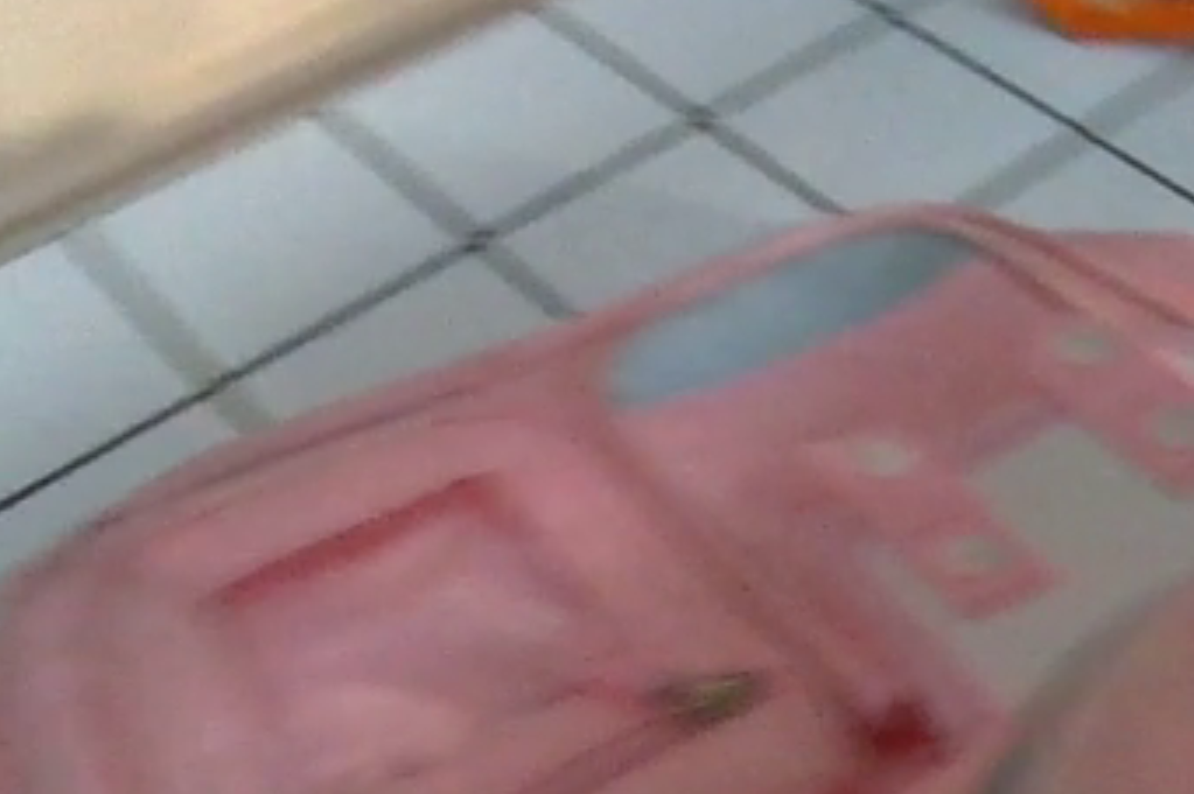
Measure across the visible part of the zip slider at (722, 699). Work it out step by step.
True size ≈ 2.1 cm
Edges: (657, 707), (762, 695)
Size in pixels = √((762 - 657)² + (707 - 695)²) = 106 px
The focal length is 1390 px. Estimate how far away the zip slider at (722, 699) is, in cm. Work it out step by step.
Distance from the camera = focal length · true size / size in pixels = 1390 · 2.1 / 106 = 27.5 cm
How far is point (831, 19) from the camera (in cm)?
54.7
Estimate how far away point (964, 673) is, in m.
0.28
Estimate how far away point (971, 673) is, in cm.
27.9
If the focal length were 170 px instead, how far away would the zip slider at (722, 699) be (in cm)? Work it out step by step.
Distance from the camera = focal length · true size / size in pixels = 170 · 2.1 / 106 = 3.4 cm
